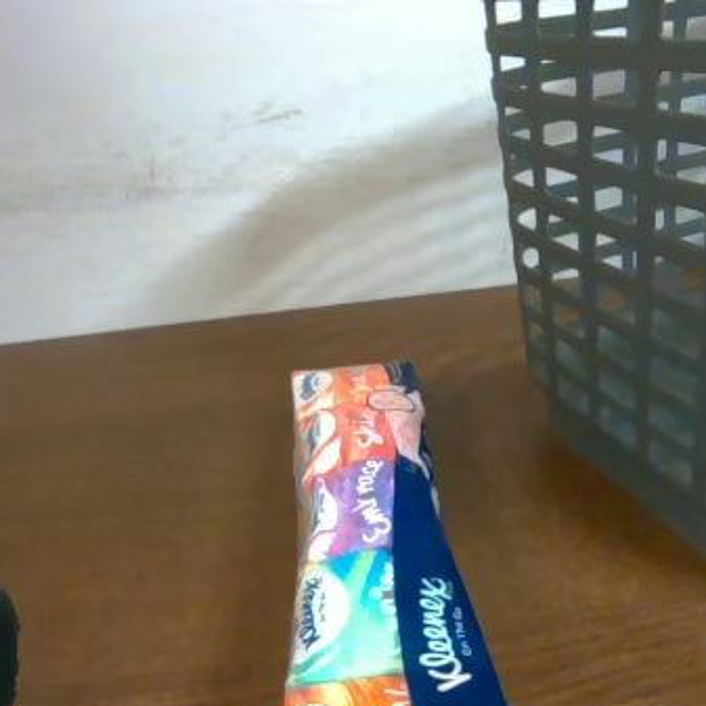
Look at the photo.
tool tip to the long Kleenex tissue pack near (390,677) along axis (inches): 3.4
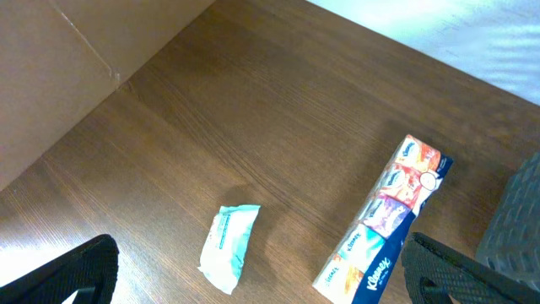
tool tip to the long Kleenex tissue pack near (351,281) along axis (inches): 6.6
